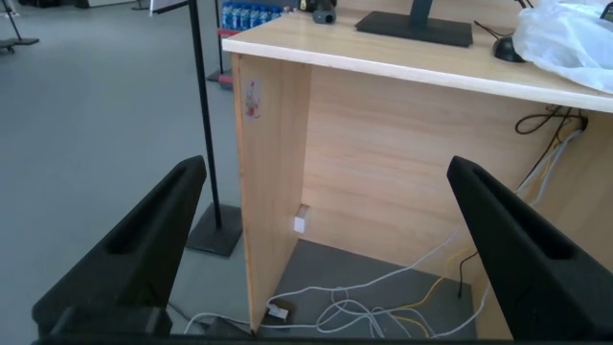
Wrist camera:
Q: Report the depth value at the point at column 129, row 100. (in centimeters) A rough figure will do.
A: Around 230 centimeters.
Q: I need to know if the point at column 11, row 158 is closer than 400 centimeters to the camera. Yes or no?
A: yes
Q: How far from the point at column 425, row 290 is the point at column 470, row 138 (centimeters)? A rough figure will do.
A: 61 centimeters
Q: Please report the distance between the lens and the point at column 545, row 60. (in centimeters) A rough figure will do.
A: 44 centimeters, roughly.
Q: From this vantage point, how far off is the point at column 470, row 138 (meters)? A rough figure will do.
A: Its depth is about 0.91 meters.
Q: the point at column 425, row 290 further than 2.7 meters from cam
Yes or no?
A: no
